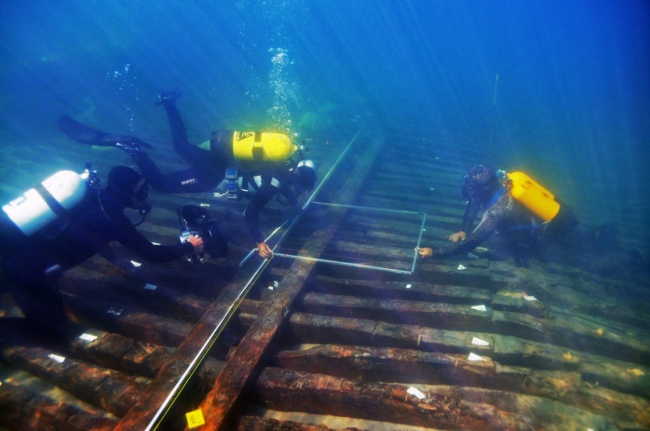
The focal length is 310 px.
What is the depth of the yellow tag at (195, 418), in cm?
253.5
